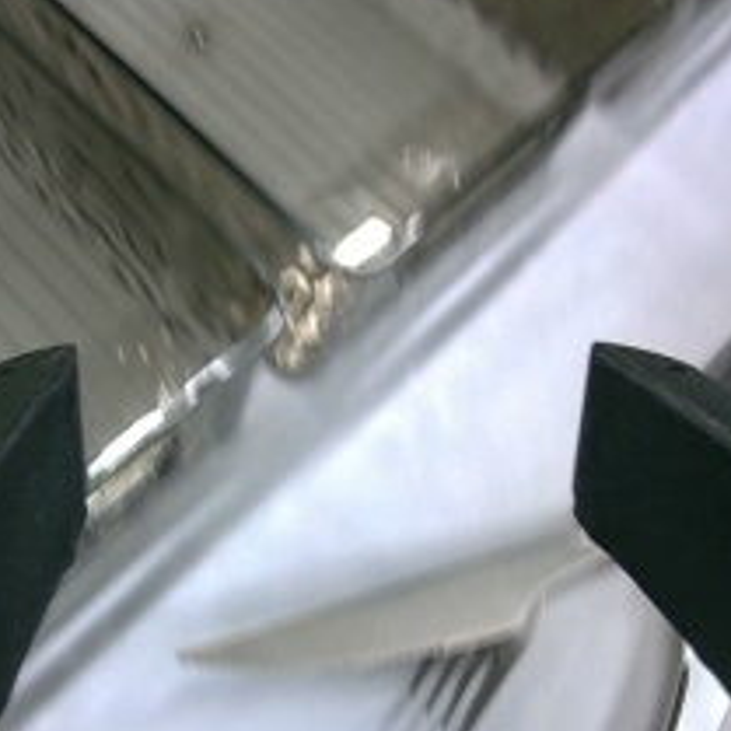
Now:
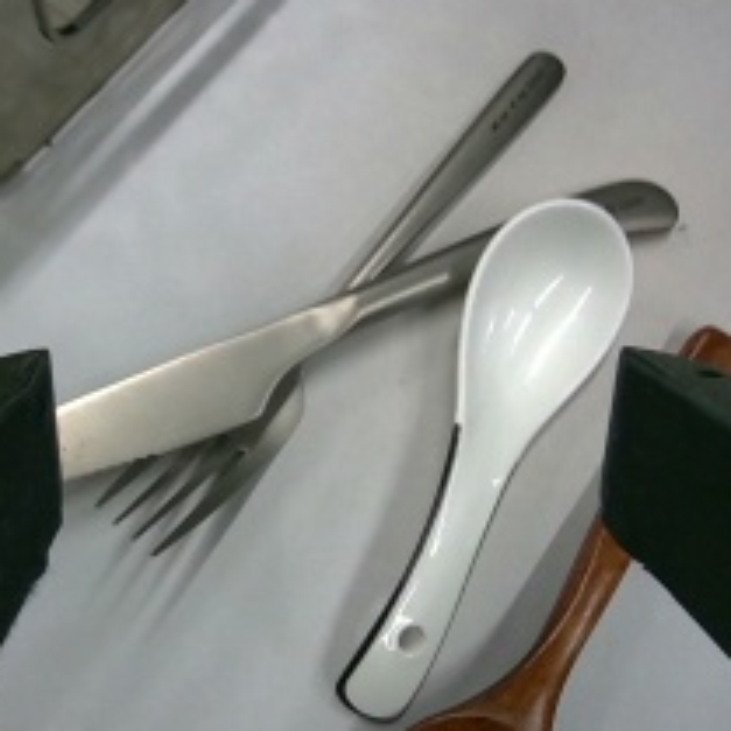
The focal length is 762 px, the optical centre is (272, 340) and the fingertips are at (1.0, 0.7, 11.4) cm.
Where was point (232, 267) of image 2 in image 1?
[491, 481]
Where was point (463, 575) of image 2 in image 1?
out of view
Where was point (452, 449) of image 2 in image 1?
[683, 684]
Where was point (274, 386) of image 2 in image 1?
[534, 597]
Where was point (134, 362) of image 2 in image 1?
[410, 559]
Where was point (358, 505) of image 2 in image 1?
[587, 716]
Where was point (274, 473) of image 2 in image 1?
[515, 677]
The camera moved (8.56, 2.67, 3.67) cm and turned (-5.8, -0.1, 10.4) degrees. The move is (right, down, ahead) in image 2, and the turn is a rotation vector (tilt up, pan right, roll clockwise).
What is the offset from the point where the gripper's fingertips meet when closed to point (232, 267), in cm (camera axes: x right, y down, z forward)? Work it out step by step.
Same point in image 1: (491, 481)
Lens distortion: small
Without the rotation = (491, 481) rotated by (5.8, 0.1, -10.4) degrees = (505, 362)
Parallax in x = 505 - 232 = 273 px
Pixels from centre = 505 - 272 = 233 px
Depth = (focal length × move right - pixels from centre × move ahead) / parallax = (762 × 8.56 - 233 × 3.67) / 273 = (6522.72 - 855.11) / 273 = 5667.61 / 273 = 20.8 cm
Right of the camera = (x - centre x) × depth / focal length = (232 - 272) × 20.8 / 762 = -1.1 cm
Down from the camera = (y - centre y) × depth / focal length = (267 - 340) × 20.8 / 762 = -2.0 cm
Offset = (right, down, depth) - fingertips = (-1.1, -2.0, 20.8) - (1.0, 0.7, 11.4) = (-2.1, -2.7, 9.4) cm
If I closed now, would that point be between the fingertips? no
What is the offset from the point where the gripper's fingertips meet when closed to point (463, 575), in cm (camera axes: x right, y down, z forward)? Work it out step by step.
Same point in image 1: out of view, so can't triangulate
Depth by eye ≈ 17.4 cm
Right of the camera = (x - centre x) × depth / focal length = (463 - 272) × 17.4 / 762 = 4.4 cm
Down from the camera = (y - centre y) × depth / focal length = (575 - 340) × 17.4 / 762 = 5.4 cm
Offset = (right, down, depth) - fingertips = (4.4, 5.4, 17.4) - (1.0, 0.7, 11.4) = (3.4, 4.7, 6.0) cm
If I closed now, would that point be between the fingertips? no
